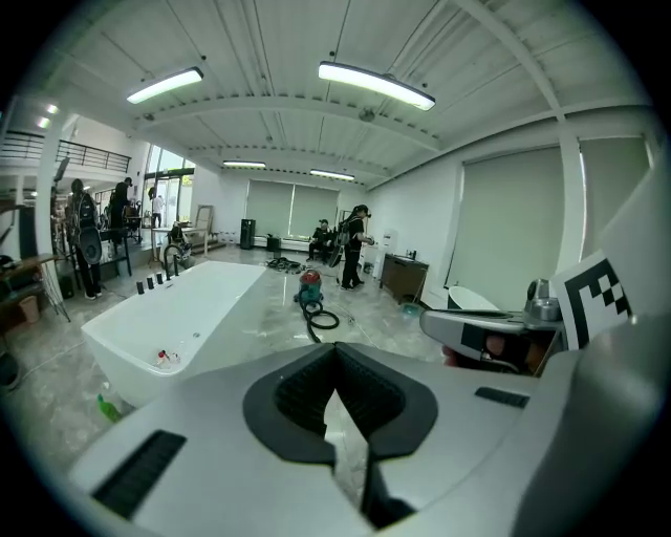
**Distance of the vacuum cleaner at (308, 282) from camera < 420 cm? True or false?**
True.

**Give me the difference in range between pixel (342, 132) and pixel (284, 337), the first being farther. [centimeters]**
108 cm.

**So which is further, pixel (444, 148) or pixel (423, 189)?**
Pixel (423, 189).

